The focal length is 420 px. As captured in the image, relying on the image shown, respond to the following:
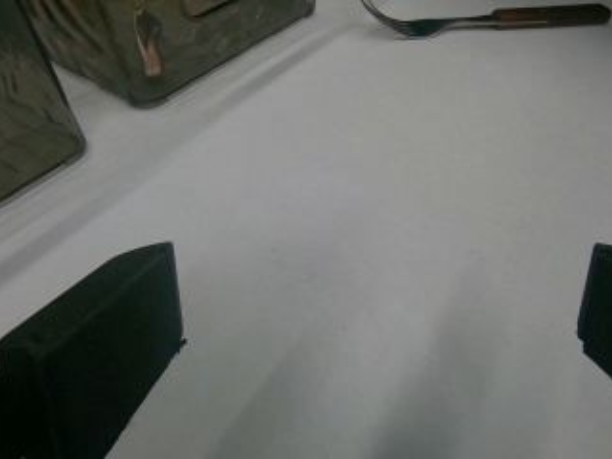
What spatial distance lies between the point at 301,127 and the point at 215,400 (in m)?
0.134

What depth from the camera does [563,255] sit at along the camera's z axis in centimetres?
16.6

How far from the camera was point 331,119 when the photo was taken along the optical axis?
0.706 feet

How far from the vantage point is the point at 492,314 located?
5.82 inches

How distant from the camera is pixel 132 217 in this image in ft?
0.559

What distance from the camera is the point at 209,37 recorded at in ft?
0.712

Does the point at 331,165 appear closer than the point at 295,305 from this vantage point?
No

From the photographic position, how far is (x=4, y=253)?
158 mm

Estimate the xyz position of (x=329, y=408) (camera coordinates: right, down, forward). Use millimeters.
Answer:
(7, 55, 127)

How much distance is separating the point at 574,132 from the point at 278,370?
20.6 cm

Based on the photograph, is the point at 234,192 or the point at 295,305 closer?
the point at 295,305

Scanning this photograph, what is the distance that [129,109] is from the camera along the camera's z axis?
0.694ft

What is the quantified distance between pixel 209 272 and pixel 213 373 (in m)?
0.038

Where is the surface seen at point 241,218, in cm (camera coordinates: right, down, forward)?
(-2.6, -0.4, 17.2)

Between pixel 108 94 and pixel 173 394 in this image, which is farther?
pixel 108 94

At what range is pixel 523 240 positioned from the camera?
170 mm

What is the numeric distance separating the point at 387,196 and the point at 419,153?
35 millimetres

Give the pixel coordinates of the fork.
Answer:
(480, 18)
